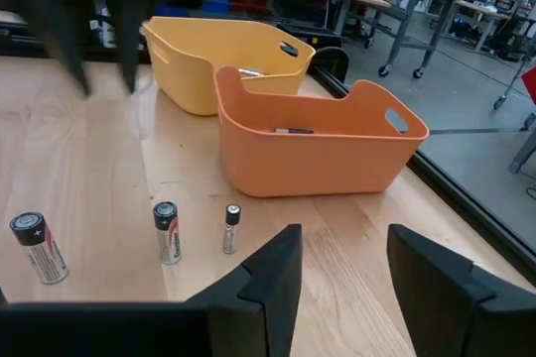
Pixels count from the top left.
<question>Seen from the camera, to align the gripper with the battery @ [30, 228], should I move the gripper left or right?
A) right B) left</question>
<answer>B</answer>
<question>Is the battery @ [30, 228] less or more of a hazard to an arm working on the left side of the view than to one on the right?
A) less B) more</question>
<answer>B</answer>
